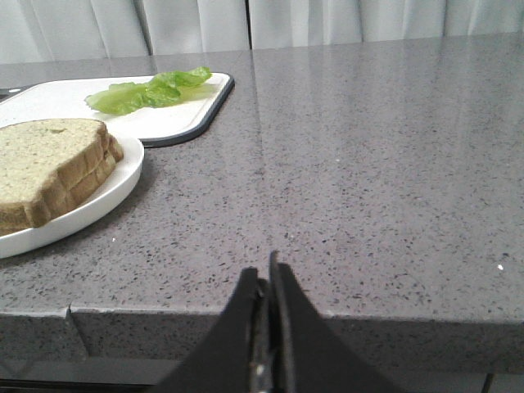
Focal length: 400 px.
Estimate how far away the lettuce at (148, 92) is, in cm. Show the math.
Actual size ~ 13.7 cm
Opposite edges: (87, 104), (203, 82)
Size in pixels = sqrt((203 - 87)**2 + (104 - 82)**2) = 118 px
Distance = focal length * actual size / size in pixels = 400 * 13.7 / 118 = 46.4 cm
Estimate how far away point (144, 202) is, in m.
0.30
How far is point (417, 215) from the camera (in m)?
0.26
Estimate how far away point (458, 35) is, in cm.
70.7
